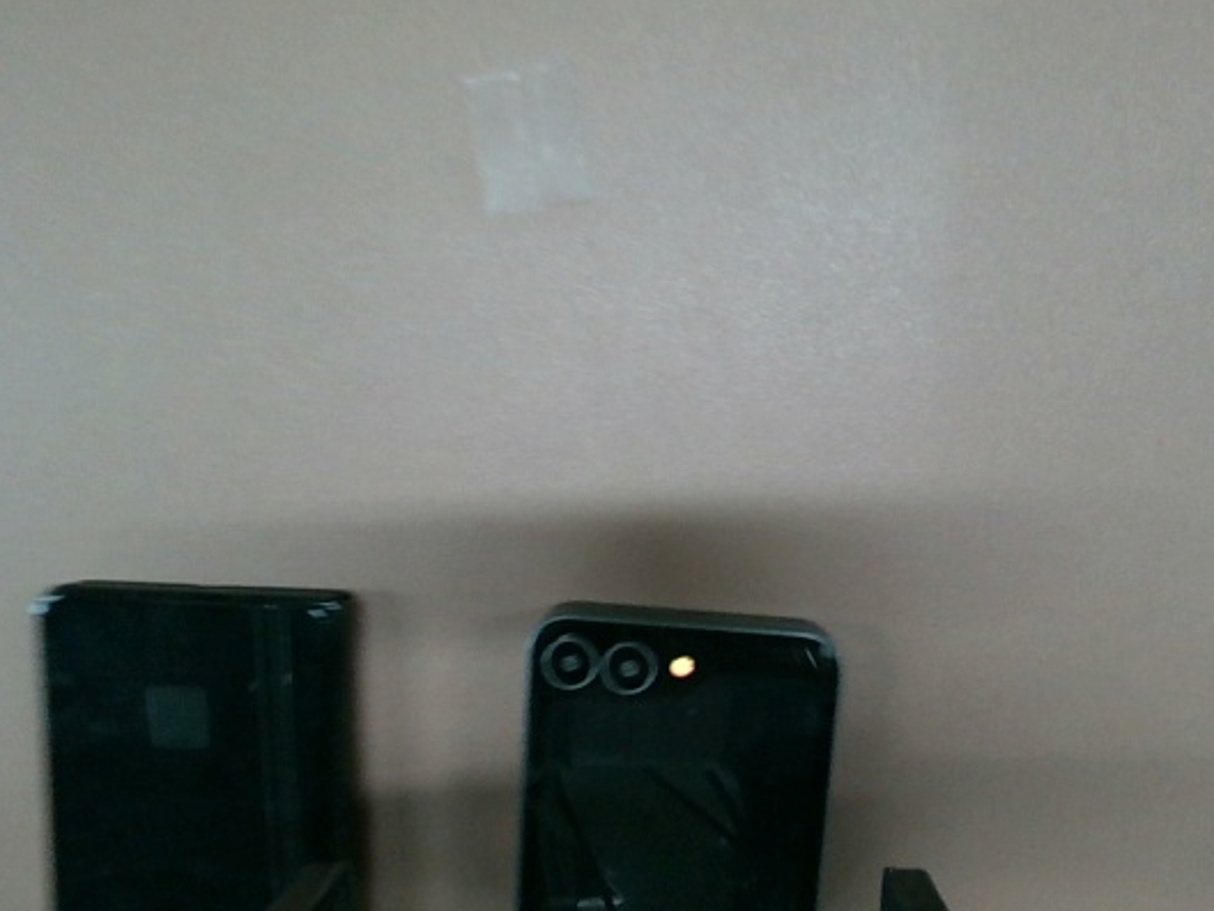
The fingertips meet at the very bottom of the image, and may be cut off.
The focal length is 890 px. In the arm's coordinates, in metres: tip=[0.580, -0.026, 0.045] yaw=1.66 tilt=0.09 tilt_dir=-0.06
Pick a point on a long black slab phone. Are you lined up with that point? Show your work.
Long black slab phone: at (201, 792)
Spot straight below the gripper: (632, 795)
Offset right in the picture ~ -0.102 m
Offset up in the picture ~ -0.001 m
Picture right, in the arm's axes = (cos(yaw), sin(yaw)) = (cos(1.66), sin(1.66)) = (-0.089, 0.996)
Picture up, in the arm's axes = (-sin(yaw), cos(yaw)) = (-0.996, -0.089)
Move = offset right * picture right + offset up * picture up = -0.102 * (-0.089, 0.996) + (-0.001) * (-0.996, -0.089) = (0.010, -0.102) m
Target = tip + move = (0.580, -0.026) + (0.010, -0.102) = (0.590, -0.128) m
Length of the move = sqrt(0.010**2 + (-0.102)**2) = 0.102 m
Lined up (within 0.02 m)? 0.102 >= 0.02, so no
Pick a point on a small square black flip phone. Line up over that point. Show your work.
Small square black flip phone: at (674, 783)
Spot straight below the gripper: (632, 795)
Offset right in the picture ~ 0.009 m
Offset up in the picture ~ 0.002 m
Picture right, in the arm's axes = (cos(yaw), sin(yaw)) = (cos(1.66), sin(1.66)) = (-0.089, 0.996)
Picture up, in the arm's axes = (-sin(yaw), cos(yaw)) = (-0.996, -0.089)
Move = offset right * picture right + offset up * picture up = 0.009 * (-0.089, 0.996) + 0.002 * (-0.996, -0.089) = (-0.003, 0.009) m
Target = tip + move = (0.580, -0.026) + (-0.003, 0.009) = (0.577, -0.017) m
Length of the move = sqrt((-0.003)**2 + 0.009**2) = 0.009 m
Already lined up (within 0.02 m)? 0.009 < 0.02, so yes
